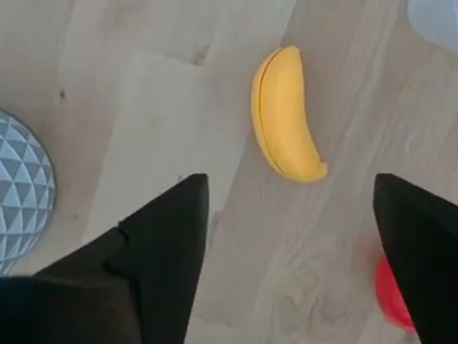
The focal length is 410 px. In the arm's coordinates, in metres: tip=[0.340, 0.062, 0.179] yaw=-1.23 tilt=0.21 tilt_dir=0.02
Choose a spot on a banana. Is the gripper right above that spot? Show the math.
Banana: at (277, 86)
Going straight down, the gripper lands at: (257, 117)
Offset right in the picture ≈ 0.013 m
Offset up in the picture ≈ 0.021 m
Picture right, in the arm's axes = (cos(yaw), sin(yaw)) = (cos(-1.23), sin(-1.23)) = (0.334, -0.942)
Picture up, in the arm's axes = (-sin(yaw), cos(yaw)) = (0.942, 0.334)
Move = offset right × picture right + offset up × picture up = 0.013 × (0.334, -0.942) + 0.021 × (0.942, 0.334) = (0.024, -0.005) m
Goal = tip + move = (0.340, 0.062) + (0.024, -0.005) = (0.364, 0.057) m
Distance to move = √(0.024² + (-0.005)²) = 0.025 m
Lined up (within 0.02 m)? 0.025 ≥ 0.02, so no
